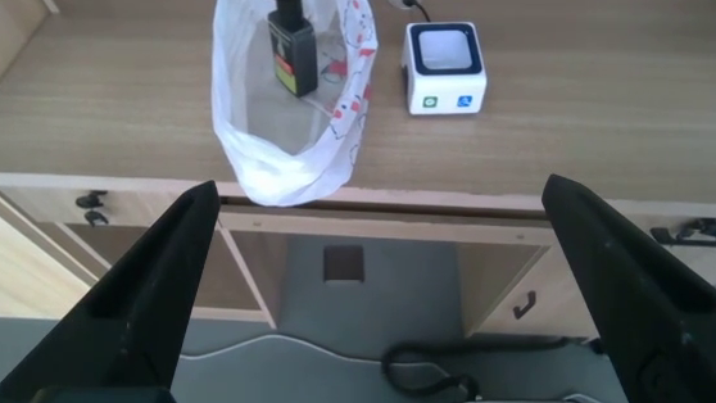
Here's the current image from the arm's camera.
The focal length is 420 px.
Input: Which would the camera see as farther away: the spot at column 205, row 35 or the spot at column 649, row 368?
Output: spot at column 205, row 35
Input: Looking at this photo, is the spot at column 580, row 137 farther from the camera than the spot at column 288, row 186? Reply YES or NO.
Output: YES
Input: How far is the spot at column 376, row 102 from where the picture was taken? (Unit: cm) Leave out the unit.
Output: 58
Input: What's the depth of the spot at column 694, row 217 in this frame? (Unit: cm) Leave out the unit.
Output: 56
